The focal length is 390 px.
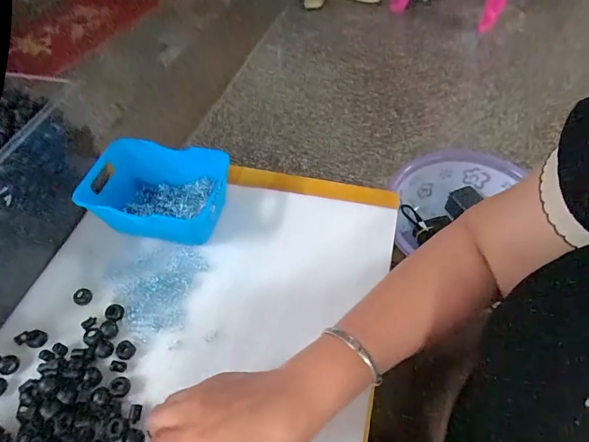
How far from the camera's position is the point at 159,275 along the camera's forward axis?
16.39 inches

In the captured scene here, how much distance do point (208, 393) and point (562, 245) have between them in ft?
0.859

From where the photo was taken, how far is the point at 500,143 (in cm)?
127.7

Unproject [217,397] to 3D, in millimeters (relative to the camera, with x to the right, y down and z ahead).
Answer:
(-54, 125, 275)

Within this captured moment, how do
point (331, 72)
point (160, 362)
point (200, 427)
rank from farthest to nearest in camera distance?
point (331, 72)
point (160, 362)
point (200, 427)

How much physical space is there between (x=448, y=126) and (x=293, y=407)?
3.937ft

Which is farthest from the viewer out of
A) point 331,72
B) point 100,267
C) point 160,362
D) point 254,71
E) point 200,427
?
point 331,72

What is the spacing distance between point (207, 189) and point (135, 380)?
21.1 centimetres

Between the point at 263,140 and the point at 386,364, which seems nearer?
the point at 386,364

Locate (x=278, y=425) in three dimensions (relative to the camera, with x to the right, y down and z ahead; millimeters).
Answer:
(-11, 139, 262)

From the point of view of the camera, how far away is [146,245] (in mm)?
442

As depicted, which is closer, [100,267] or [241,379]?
[241,379]

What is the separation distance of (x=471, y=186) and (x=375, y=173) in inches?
14.07

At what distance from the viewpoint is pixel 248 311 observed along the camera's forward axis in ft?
1.313

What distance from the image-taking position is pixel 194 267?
423 mm

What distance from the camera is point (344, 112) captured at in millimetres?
1268

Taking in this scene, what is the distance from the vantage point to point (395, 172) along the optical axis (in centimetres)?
115.6

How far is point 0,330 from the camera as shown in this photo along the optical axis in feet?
1.278

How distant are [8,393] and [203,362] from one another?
7.04 inches

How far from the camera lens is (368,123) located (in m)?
1.242

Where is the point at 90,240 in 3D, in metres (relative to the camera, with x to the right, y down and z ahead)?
(-0.235, 0.022, 0.446)

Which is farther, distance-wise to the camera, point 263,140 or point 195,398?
point 263,140

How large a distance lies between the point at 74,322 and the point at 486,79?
1572 mm
